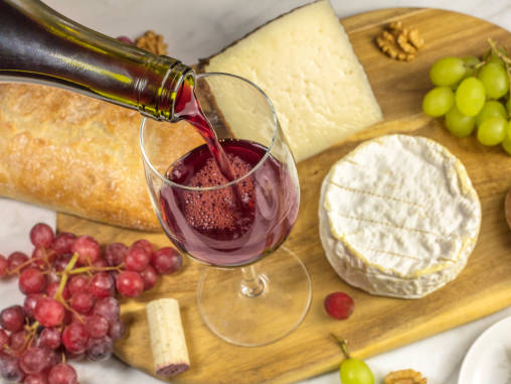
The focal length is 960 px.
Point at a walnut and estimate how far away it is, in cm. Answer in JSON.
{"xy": [399, 41], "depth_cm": 67.6}
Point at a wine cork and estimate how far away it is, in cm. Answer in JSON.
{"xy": [167, 338], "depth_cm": 57.5}
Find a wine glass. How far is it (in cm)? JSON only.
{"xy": [232, 209], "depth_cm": 48.7}
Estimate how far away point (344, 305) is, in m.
0.59
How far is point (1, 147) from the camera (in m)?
0.63
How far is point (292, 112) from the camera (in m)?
0.65
